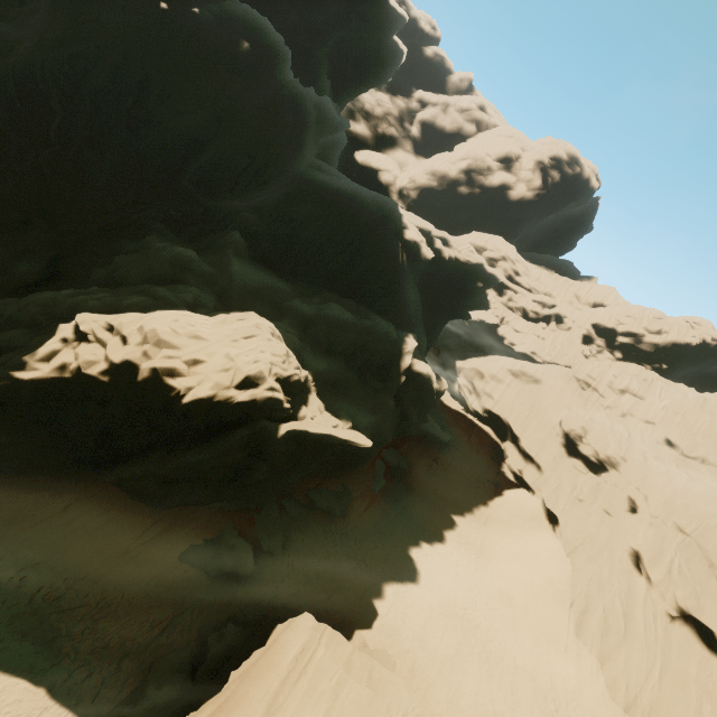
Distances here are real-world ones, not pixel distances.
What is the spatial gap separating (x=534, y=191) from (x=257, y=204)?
69974 mm

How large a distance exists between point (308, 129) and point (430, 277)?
19945mm

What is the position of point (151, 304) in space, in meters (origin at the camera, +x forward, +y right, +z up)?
(17.27, -9.95, 2.62)

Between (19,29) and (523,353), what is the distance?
57.0 metres

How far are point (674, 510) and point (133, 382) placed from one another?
3831cm

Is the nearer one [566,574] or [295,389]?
[295,389]

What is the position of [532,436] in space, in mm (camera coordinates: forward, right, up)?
(41844, 20333, -9088)

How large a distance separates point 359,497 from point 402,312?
57.4 feet

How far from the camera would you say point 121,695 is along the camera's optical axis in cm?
1294

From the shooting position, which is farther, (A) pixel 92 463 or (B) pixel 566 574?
(B) pixel 566 574

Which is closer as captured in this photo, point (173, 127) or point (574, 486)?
point (173, 127)

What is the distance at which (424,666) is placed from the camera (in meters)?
18.3

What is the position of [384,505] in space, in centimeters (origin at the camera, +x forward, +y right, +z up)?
(2930, 215, -1204)

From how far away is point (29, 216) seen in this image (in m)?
21.0

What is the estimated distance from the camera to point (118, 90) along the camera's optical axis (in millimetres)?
19375

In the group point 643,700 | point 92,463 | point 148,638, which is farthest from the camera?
point 643,700

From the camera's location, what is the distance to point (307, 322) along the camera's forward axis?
2583 centimetres

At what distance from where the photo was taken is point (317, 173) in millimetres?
30266

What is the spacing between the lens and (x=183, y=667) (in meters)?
14.3

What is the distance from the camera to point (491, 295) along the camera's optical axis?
63625 mm

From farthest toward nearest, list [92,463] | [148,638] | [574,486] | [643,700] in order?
[574,486] > [643,700] > [92,463] > [148,638]

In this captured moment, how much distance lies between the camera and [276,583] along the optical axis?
1945 cm

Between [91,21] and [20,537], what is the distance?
2458 centimetres
